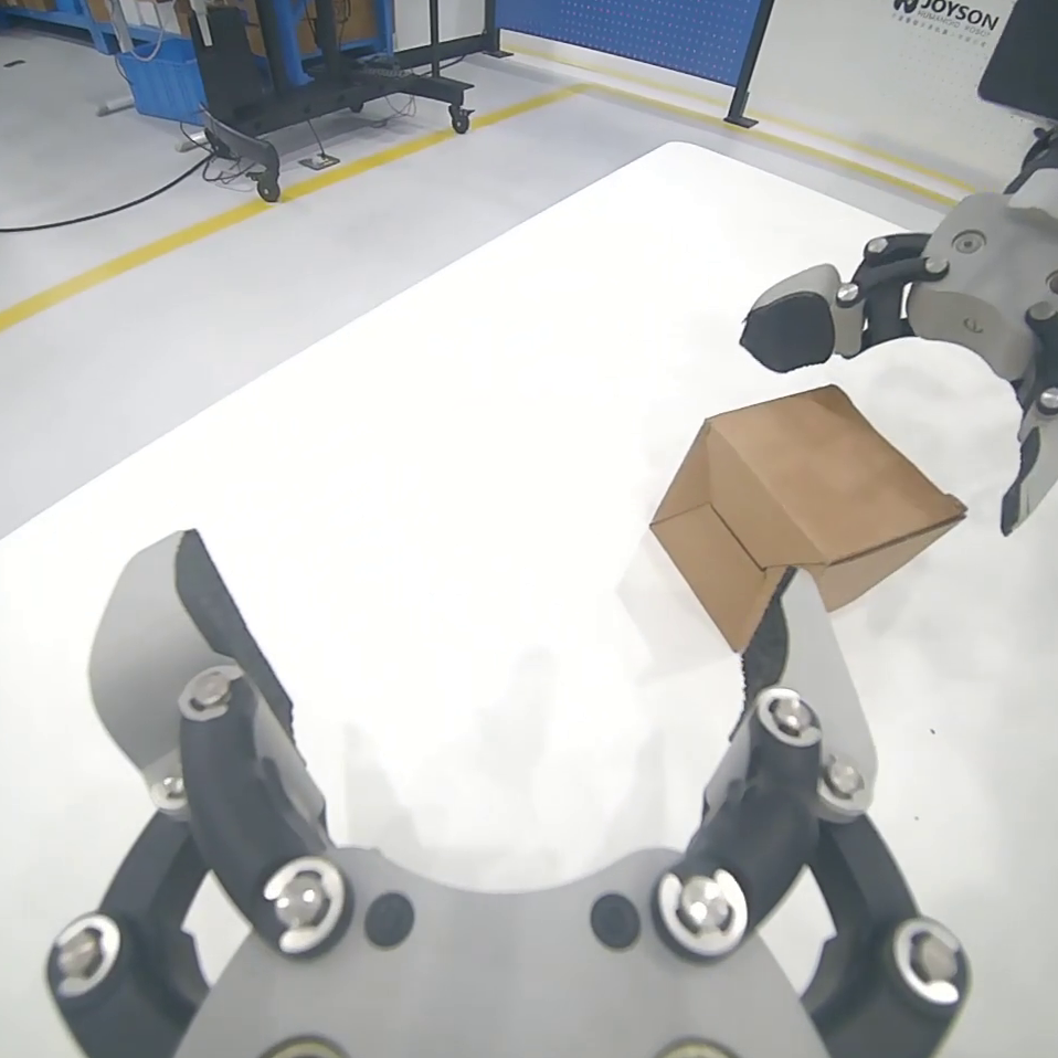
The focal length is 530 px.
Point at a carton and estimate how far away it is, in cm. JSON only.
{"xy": [807, 487], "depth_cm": 20.7}
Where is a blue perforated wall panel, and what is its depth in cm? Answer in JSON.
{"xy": [631, 1], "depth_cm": 242.8}
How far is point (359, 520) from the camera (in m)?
0.27
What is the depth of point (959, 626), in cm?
27.3
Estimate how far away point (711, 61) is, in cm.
241.4
